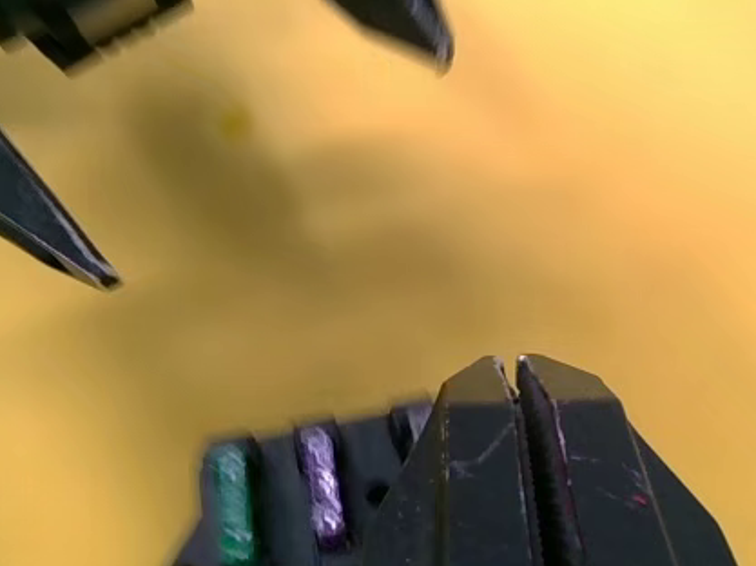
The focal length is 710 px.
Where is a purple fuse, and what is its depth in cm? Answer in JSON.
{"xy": [314, 445], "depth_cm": 12.8}
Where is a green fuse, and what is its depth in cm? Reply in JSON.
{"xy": [229, 463], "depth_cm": 12.4}
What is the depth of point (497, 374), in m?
0.087
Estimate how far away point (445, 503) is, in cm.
6.4
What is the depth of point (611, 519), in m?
0.064
